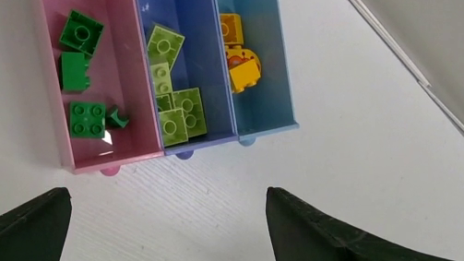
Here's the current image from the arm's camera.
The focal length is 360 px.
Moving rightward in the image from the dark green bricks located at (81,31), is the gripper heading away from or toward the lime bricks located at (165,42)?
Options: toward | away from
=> toward
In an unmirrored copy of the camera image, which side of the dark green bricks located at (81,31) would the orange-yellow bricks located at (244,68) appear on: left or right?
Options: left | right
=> right
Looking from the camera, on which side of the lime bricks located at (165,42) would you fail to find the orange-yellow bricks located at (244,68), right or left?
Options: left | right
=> left
